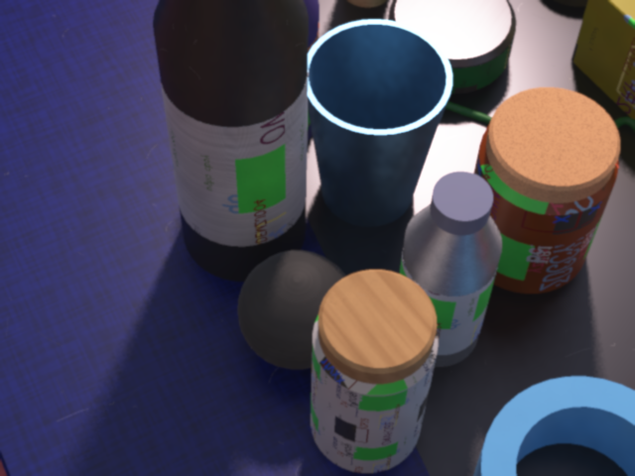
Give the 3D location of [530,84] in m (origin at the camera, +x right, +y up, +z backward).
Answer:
(0.143, 0.103, -0.806)

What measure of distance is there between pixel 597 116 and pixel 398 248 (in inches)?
5.92

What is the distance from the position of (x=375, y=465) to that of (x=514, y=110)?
0.678 ft

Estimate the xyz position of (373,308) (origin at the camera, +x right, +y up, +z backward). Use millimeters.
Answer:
(27, -34, -569)

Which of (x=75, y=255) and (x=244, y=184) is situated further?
(x=75, y=255)

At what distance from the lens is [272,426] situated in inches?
26.34

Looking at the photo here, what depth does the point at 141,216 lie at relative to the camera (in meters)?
0.74

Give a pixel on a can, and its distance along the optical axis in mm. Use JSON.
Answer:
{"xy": [464, 36], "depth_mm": 782}

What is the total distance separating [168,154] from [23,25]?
0.15m

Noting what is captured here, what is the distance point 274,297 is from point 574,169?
6.83 inches

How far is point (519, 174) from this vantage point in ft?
2.07

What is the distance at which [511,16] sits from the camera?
31.21 inches

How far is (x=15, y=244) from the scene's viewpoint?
2.401 feet

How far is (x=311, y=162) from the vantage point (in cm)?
76.9

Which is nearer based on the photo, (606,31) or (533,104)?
(533,104)

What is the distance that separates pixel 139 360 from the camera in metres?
0.69

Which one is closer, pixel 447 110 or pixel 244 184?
pixel 244 184

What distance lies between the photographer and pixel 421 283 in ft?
2.04

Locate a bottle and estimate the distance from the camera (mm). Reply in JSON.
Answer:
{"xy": [454, 260], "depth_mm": 603}
